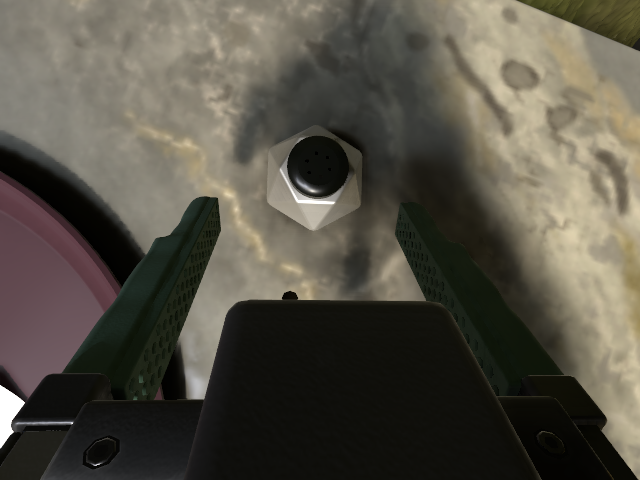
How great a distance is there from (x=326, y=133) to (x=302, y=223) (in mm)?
51

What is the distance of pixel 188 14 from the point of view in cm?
22.4

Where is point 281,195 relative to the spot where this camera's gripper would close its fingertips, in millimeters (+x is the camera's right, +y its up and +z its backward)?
(-16, 13, -28)

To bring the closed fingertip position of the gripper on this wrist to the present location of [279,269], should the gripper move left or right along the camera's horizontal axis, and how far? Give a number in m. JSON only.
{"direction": "left", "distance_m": 0.020}

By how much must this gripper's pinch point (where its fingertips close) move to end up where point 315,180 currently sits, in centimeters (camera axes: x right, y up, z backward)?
(0.2, 1.8, -1.3)

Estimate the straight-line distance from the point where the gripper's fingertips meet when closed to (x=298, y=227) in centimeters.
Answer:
5.6

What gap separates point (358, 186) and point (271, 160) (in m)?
0.050

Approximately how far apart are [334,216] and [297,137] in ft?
0.154

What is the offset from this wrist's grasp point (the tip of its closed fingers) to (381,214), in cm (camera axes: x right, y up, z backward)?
(4.3, 0.5, -5.9)

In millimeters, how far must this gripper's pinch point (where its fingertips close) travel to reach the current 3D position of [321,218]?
32

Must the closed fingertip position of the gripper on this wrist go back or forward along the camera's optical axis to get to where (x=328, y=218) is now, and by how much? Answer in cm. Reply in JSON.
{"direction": "forward", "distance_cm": 3.5}

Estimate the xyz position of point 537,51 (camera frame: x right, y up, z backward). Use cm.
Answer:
(14.1, 12.3, -23.9)

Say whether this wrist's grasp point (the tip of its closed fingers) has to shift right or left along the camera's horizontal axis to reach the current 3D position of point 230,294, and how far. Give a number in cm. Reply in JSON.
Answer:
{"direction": "left", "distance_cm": 4.9}

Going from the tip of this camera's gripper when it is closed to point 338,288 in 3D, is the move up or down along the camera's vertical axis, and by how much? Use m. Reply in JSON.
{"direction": "down", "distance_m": 0.040}

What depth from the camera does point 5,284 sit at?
205mm

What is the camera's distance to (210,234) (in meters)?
0.145

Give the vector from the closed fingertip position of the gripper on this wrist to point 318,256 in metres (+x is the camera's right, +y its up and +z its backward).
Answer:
(0.004, -0.021, -0.055)

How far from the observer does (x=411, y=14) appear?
234mm

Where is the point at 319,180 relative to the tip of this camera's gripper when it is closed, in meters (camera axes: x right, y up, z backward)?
(0.004, 0.018, -0.013)

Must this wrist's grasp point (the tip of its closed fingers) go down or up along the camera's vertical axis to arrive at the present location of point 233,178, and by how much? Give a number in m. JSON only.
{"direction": "up", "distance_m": 0.026}
